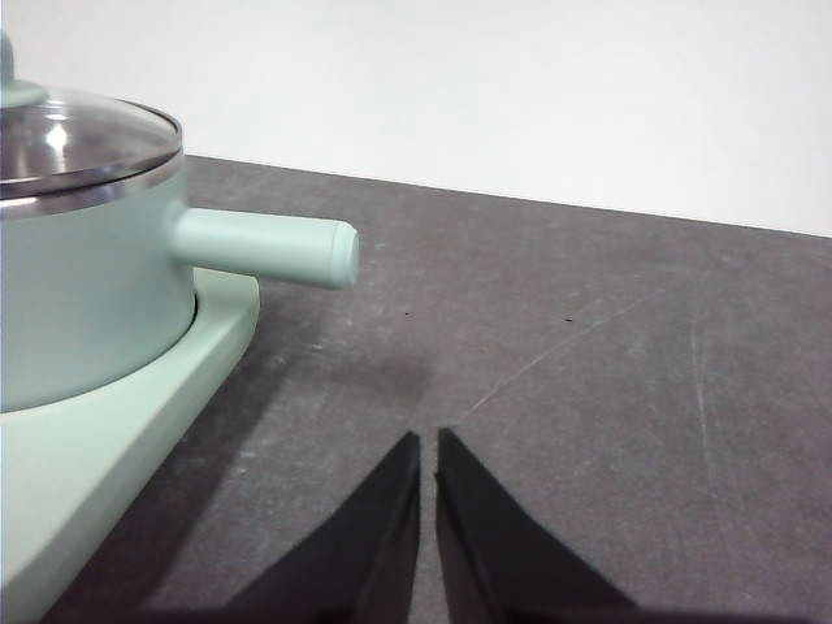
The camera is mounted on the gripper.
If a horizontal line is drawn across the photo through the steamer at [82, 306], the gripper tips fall below it.
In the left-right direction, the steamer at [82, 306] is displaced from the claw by 13.8 cm to the left.
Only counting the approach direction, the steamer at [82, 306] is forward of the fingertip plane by 11.6 cm.
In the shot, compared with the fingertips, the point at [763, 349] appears higher.
